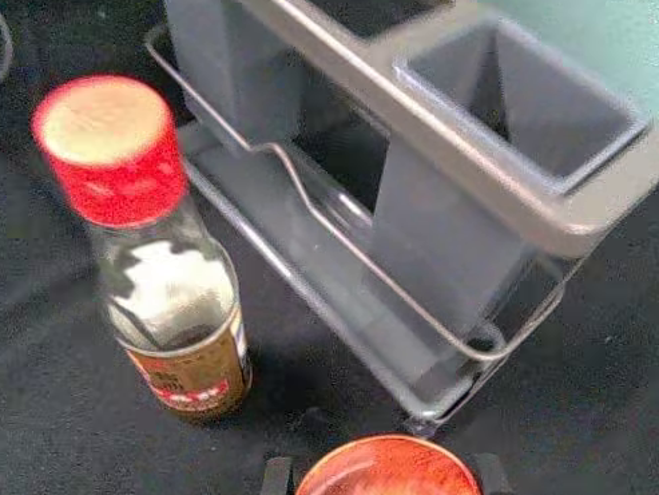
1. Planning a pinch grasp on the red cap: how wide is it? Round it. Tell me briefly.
3 cm
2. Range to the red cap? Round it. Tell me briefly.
12 cm or so.
